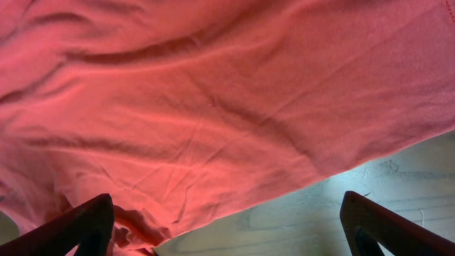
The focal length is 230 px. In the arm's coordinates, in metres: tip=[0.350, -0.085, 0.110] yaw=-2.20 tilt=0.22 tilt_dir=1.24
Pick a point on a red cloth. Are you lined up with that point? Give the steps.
Red cloth: at (188, 107)
Going straight down, the gripper lands at: (255, 102)
Error right in the picture ≈ -0.063 m
Error up in the picture ≈ -0.011 m
Picture right, in the arm's axes = (cos(yaw), sin(yaw)) = (cos(-2.20), sin(-2.20)) = (-0.589, -0.808)
Picture up, in the arm's axes = (-sin(yaw), cos(yaw)) = (0.808, -0.589)
Move = error right × picture right + error up × picture up = -0.063 × (-0.589, -0.808) + (-0.011) × (0.808, -0.589) = (0.028, 0.057) m
Goal = tip + move = (0.350, -0.085) + (0.028, 0.057) = (0.378, -0.028) m
Distance to move = √(0.028² + 0.057²) = 0.064 m
Lined up (within 0.02 m)? 0.064 ≥ 0.02, so no
